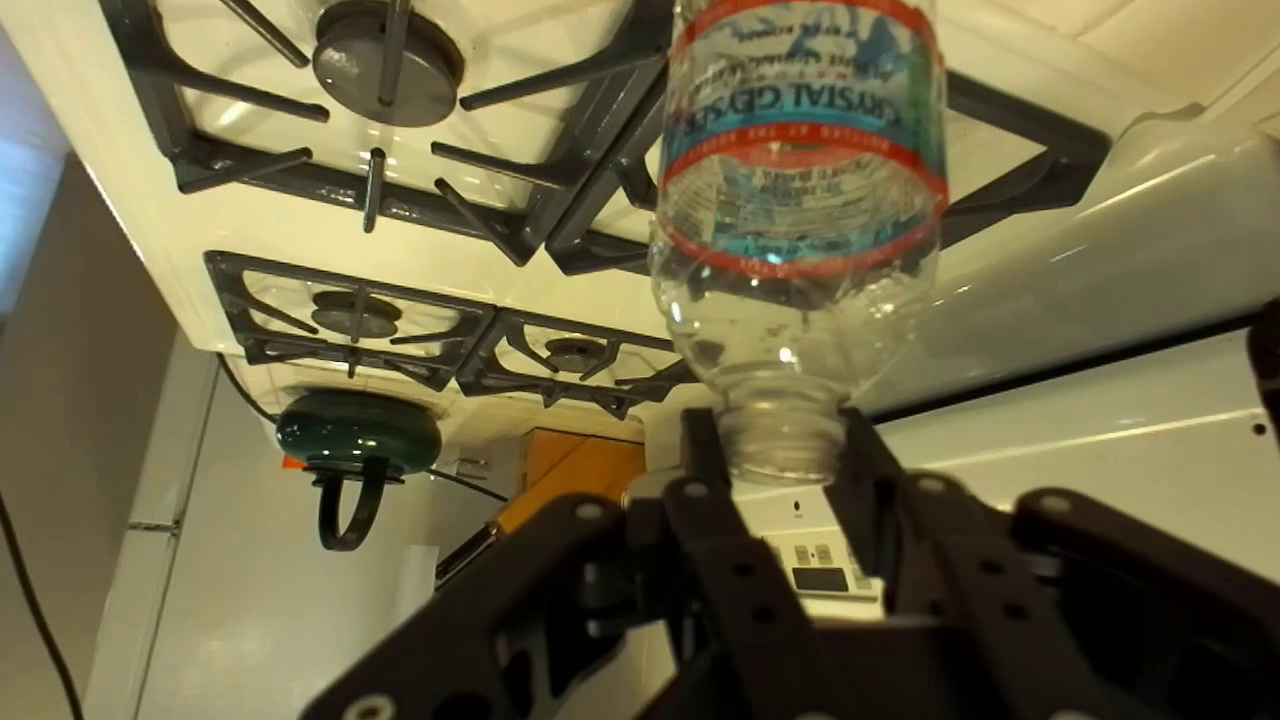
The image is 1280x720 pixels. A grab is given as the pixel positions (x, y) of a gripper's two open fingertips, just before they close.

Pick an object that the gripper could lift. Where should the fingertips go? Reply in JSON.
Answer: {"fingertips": [[350, 170], [403, 183]]}

